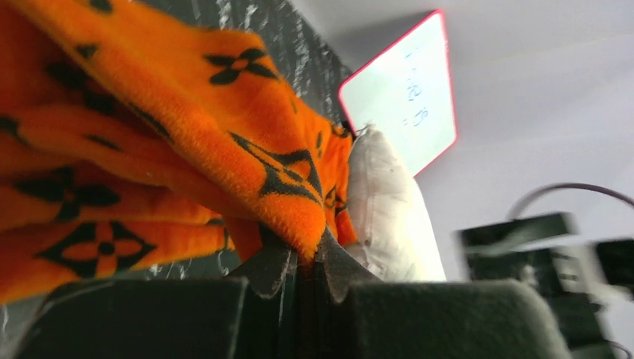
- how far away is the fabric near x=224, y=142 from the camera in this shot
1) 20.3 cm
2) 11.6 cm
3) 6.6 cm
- 2
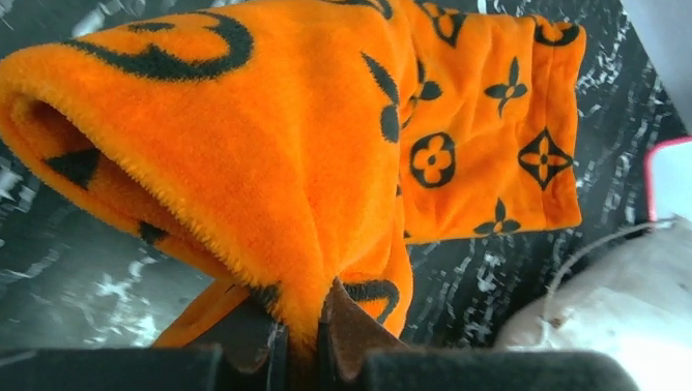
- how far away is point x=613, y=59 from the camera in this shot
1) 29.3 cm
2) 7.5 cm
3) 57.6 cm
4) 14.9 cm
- 3
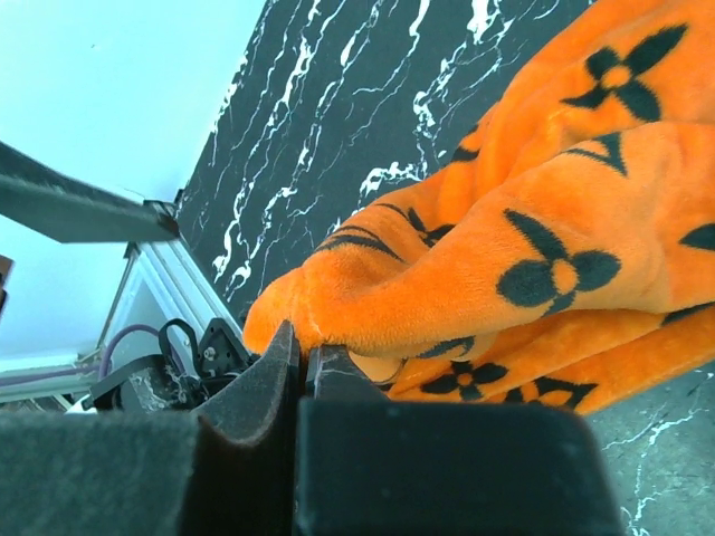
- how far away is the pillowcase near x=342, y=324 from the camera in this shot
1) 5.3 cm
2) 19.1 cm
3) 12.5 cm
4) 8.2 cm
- 3
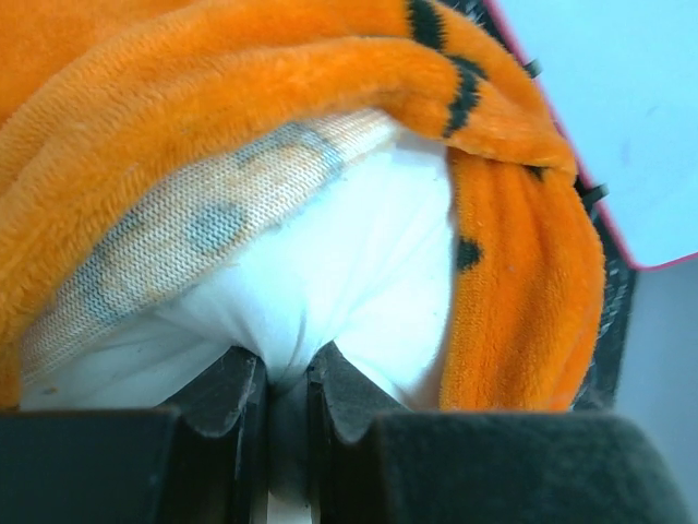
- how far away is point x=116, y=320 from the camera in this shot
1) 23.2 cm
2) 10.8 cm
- 2
